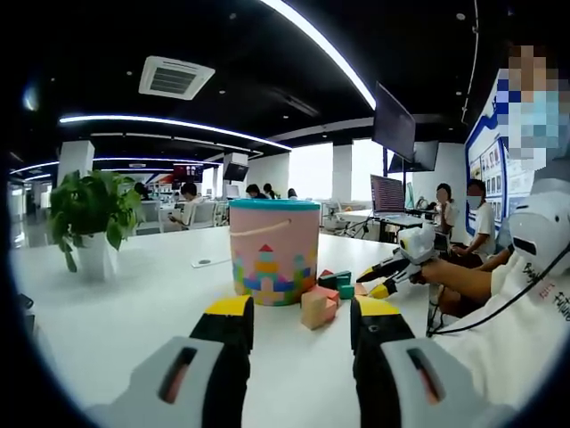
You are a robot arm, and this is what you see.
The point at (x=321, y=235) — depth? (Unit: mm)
The point at (x=321, y=235) lies at roughly 1004 mm from the camera.
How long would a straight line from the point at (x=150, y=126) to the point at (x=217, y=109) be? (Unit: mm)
The point at (x=150, y=126) and the point at (x=217, y=109) are 2063 mm apart.
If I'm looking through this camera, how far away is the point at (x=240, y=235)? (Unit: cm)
From the viewpoint of this photo, the point at (x=240, y=235) is 33.8 cm away.
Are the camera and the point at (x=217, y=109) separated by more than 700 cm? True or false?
false
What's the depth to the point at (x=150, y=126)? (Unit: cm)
The point at (x=150, y=126) has a depth from the camera of 326.3 cm.
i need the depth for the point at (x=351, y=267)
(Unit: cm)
In camera coordinates, the point at (x=351, y=267) has a depth of 56.3 cm.
